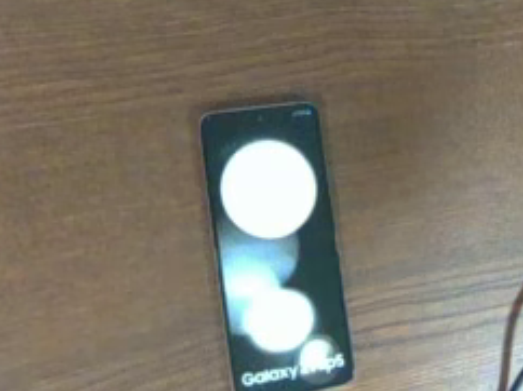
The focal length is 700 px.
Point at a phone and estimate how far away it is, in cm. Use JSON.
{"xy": [264, 139], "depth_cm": 40.7}
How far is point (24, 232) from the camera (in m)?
0.377
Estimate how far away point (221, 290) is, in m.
0.394
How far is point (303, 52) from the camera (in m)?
0.428
